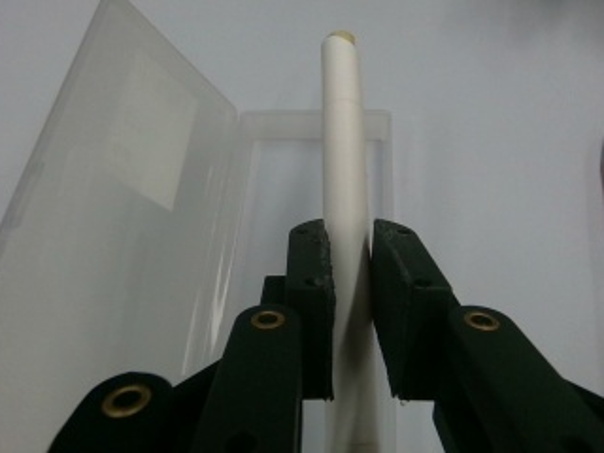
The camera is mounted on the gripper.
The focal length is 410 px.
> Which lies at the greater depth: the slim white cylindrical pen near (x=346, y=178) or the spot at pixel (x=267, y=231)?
The spot at pixel (x=267, y=231)
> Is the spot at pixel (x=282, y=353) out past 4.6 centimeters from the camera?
Yes
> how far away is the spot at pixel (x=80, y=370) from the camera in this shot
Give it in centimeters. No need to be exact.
13 centimeters
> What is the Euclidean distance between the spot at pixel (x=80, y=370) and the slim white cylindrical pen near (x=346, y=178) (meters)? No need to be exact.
0.10 meters
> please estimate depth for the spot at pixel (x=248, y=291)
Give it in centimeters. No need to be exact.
18 centimeters
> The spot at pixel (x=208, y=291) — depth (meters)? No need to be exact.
0.18 meters
